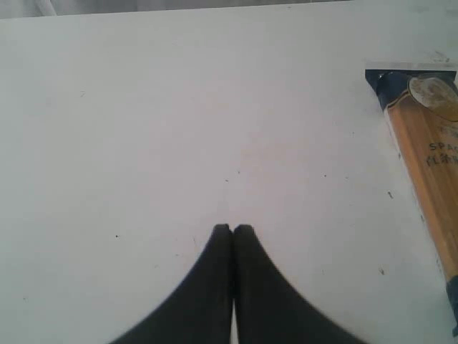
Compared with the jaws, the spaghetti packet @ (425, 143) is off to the right.
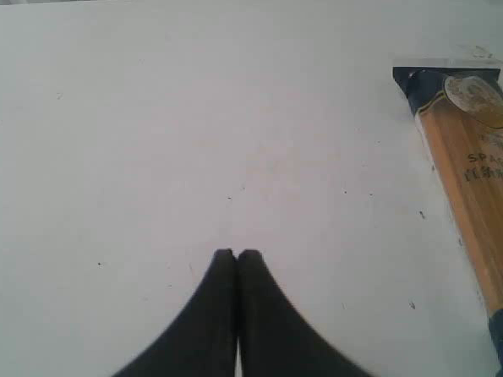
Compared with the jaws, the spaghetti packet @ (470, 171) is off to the right.
